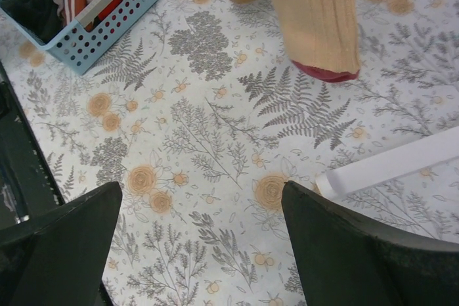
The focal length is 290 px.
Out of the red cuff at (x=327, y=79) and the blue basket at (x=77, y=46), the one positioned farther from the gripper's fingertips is the blue basket.
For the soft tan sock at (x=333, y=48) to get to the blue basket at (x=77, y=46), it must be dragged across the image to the left.
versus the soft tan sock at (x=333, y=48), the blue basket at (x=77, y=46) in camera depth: farther
